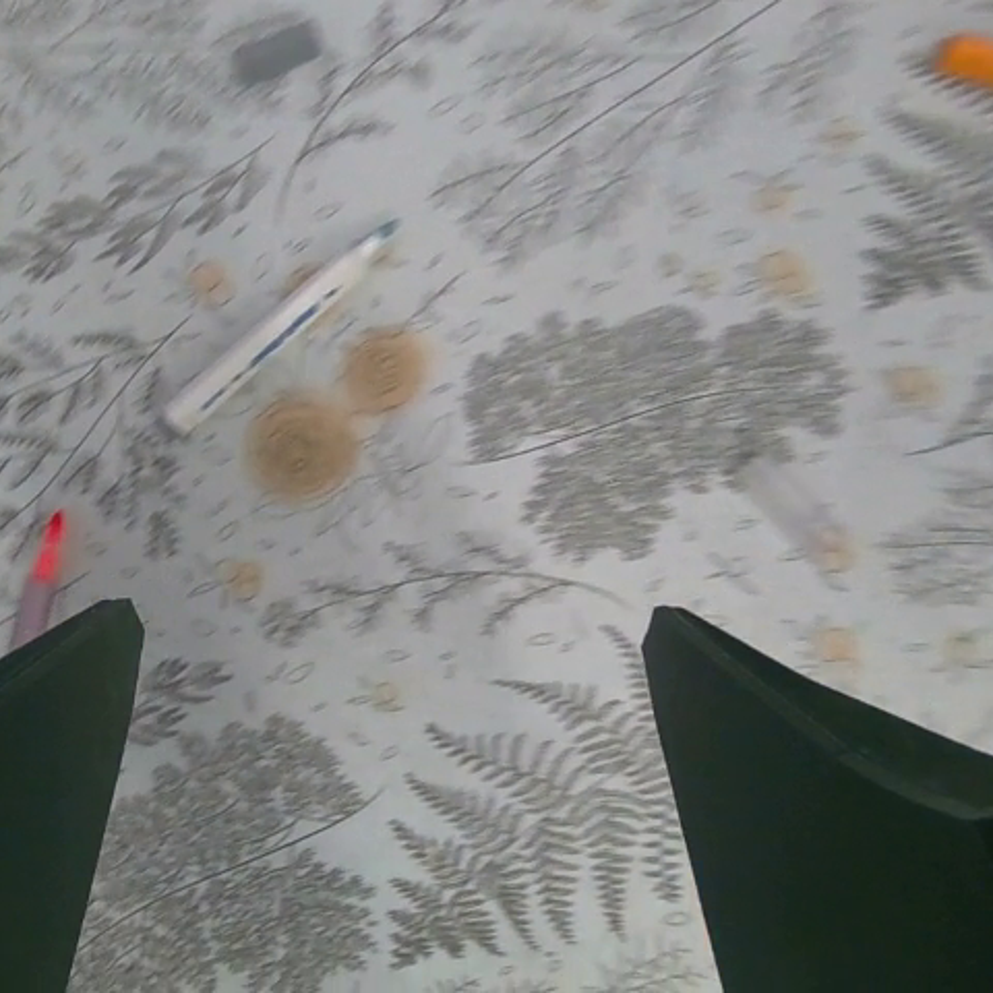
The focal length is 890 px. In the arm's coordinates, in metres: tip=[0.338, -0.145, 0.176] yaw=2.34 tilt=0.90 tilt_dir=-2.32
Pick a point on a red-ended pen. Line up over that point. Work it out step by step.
Red-ended pen: at (42, 580)
Spot straight below the gripper: (437, 571)
Offset right in the image ≈ -0.143 m
Offset up in the image ≈ -0.004 m
Image right, in the arm's axes = (cos(yaw), sin(yaw)) = (cos(2.34), sin(2.34)) = (-0.696, 0.718)
Image up, in the arm's axes = (-sin(yaw), cos(yaw)) = (-0.718, -0.696)
Move = offset right × image right + offset up × image up = -0.143 × (-0.696, 0.718) + (-0.004) × (-0.718, -0.696) = (0.102, -0.100) m
New position = tip + move = (0.338, -0.145) + (0.102, -0.100) = (0.440, -0.245) m
Length of the move = √(0.102² + (-0.100)²) = 0.143 m
Lined up before the move (within 0.02 m)? 0.143 ≥ 0.02, so no
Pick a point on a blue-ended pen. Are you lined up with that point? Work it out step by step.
Blue-ended pen: at (311, 301)
Spot straight below the gripper: (437, 571)
Offset right in the image ≈ -0.043 m
Offset up in the image ≈ 0.094 m
Image right, in the arm's axes = (cos(yaw), sin(yaw)) = (cos(2.34), sin(2.34)) = (-0.696, 0.718)
Image up, in the arm's axes = (-sin(yaw), cos(yaw)) = (-0.718, -0.696)
Move = offset right × image right + offset up × image up = -0.043 × (-0.696, 0.718) + 0.094 × (-0.718, -0.696) = (-0.038, -0.096) m
New position = tip + move = (0.338, -0.145) + (-0.038, -0.096) = (0.300, -0.241) m
Length of the move = √((-0.038)² + (-0.096)²) = 0.103 m
Lined up (within 0.02 m)? 0.103 ≥ 0.02, so no
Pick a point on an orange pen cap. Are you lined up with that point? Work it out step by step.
Orange pen cap: at (981, 61)
Spot straight below the gripper: (437, 571)
Offset right in the image ≈ 0.183 m
Offset up in the image ≈ 0.171 m
Image right, in the arm's axes = (cos(yaw), sin(yaw)) = (cos(2.34), sin(2.34)) = (-0.696, 0.718)
Image up, in the arm's axes = (-sin(yaw), cos(yaw)) = (-0.718, -0.696)
Move = offset right × image right + offset up × image up = 0.183 × (-0.696, 0.718) + 0.171 × (-0.718, -0.696) = (-0.250, 0.012) m
New position = tip + move = (0.338, -0.145) + (-0.250, 0.012) = (0.088, -0.133) m
Length of the move = √((-0.250)² + 0.012²) = 0.250 m
Lined up (within 0.02 m)? 0.250 ≥ 0.02, so no
